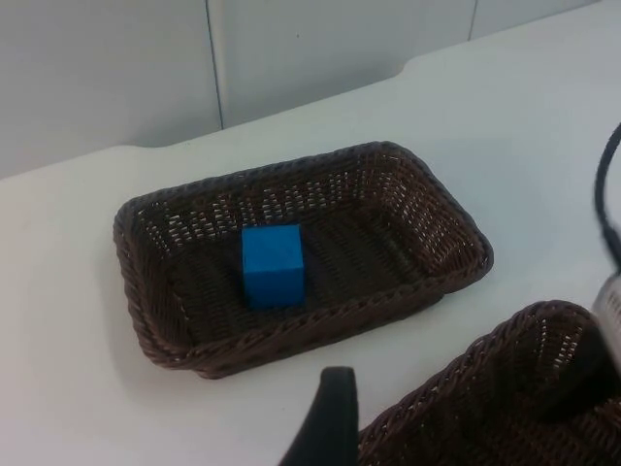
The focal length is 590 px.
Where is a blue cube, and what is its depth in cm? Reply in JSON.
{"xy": [273, 265], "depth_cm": 48.1}
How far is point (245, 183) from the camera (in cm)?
55.6
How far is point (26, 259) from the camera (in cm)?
57.5
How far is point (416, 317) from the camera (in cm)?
53.2
